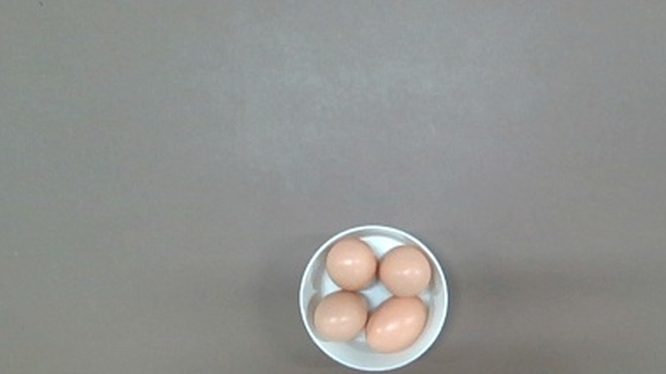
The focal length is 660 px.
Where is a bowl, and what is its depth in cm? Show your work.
Location: (354, 354)
Endpoints: (300, 298), (447, 298)
Span in the image = 447 - 300 = 147 px
True span ~ 12.1 cm
Distance = focal length * true span / span in the image = 660 * 12.1 / 147 = 54.3 cm
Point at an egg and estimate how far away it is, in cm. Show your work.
Location: (394, 325)
Endpoints: (367, 324), (425, 324)
Span in the image = 425 - 367 = 58 px
True span ~ 4.7 cm
Distance = focal length * true span / span in the image = 660 * 4.7 / 58 = 53.5 cm
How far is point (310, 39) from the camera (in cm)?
54.7
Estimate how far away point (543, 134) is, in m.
0.558
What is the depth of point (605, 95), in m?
0.554
